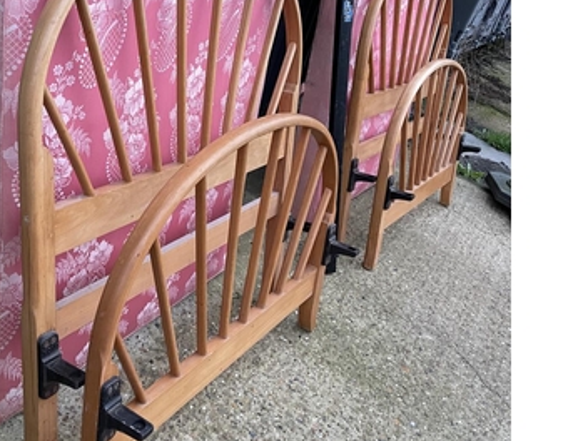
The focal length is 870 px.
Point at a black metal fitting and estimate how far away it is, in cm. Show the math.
Position in the image: (55, 366)
Endpoints: (44, 334), (59, 390)
Apparent size = sqrt((59 - 44)^2 + (390 - 334)^2) = 58 px
Real size: about 8.8 cm
Distance = focal length * real size / apparent size = 870 * 8.8 / 58 = 132.0 cm
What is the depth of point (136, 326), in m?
1.82
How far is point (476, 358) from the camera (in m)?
1.99
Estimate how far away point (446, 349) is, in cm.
199.1
